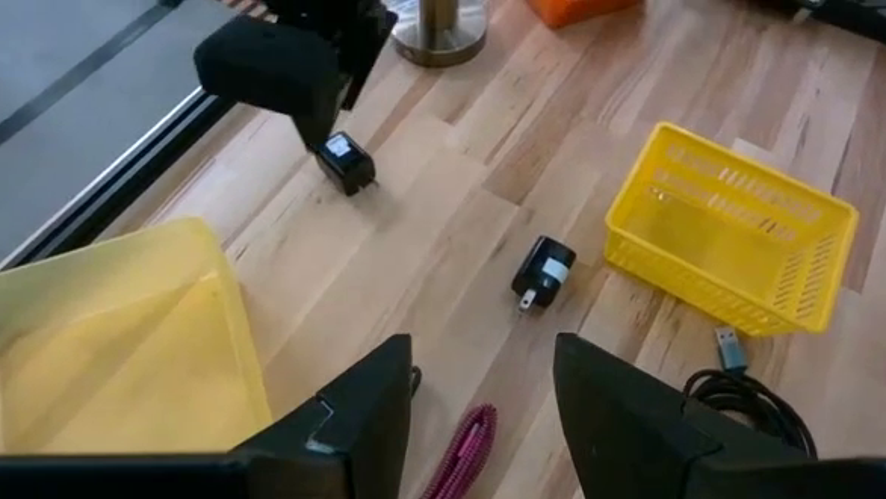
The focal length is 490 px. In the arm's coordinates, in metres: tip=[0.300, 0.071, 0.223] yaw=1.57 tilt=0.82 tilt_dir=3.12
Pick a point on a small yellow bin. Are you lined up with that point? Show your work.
Small yellow bin: pixel (732, 226)
Spot straight below the gripper: (459, 465)
Error right in the image ≈ 0.235 m
Error up in the image ≈ 0.190 m
Image right, in the arm's axes = (cos(yaw), sin(yaw)) = (cos(1.57), sin(1.57)) = (0.001, 1.000)
Image up, in the arm's axes = (-sin(yaw), cos(yaw)) = (-1.000, 0.001)
Move = error right * image right + error up * image up = 0.235 * (0.001, 1.000) + 0.190 * (-1.000, 0.001) = (-0.190, 0.235) m
New position = tip + move = (0.300, 0.071) + (-0.190, 0.235) = (0.110, 0.306) m
Distance to move = sqrt((-0.190)^2 + 0.235^2) = 0.302 m
Lined up (within 0.02 m)? 0.302 >= 0.02, so no
